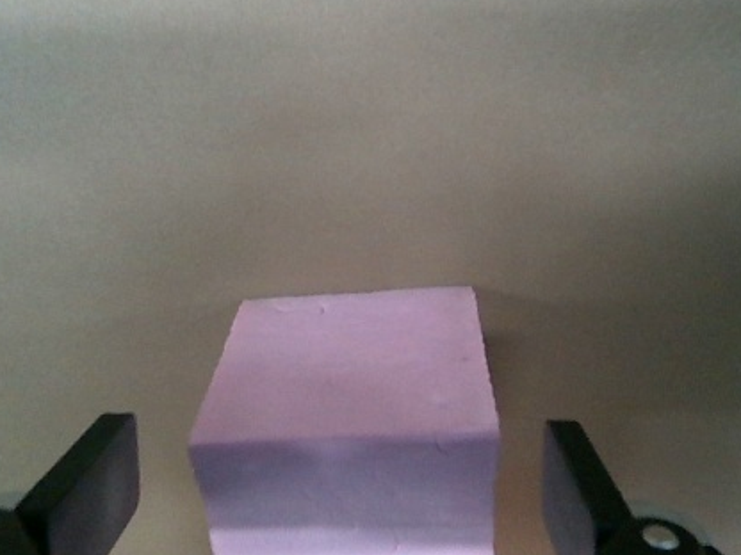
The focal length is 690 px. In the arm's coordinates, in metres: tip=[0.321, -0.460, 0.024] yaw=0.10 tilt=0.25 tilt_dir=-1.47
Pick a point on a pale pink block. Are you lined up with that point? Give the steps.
Pale pink block: at (344, 454)
Going straight down, the gripper lands at: (341, 455)
Gap right in the image ≈ 0.002 m
Gap up in the image ≈ 0.020 m
Image right, in the arm's axes = (cos(yaw), sin(yaw)) = (cos(0.10), sin(0.10)) = (0.995, 0.100)
Image up, in the arm's axes = (-sin(yaw), cos(yaw)) = (-0.100, 0.995)
Move = gap right * image right + gap up * image up = 0.002 * (0.995, 0.100) + 0.020 * (-0.100, 0.995) = (0.000, 0.020) m
New position = tip + move = (0.321, -0.460) + (0.000, 0.020) = (0.321, -0.440) m
Length of the move = sqrt(0.000^2 + 0.020^2) = 0.02000 m
Lined up (within 0.02 m)? 0.02000 >= 0.02, so no
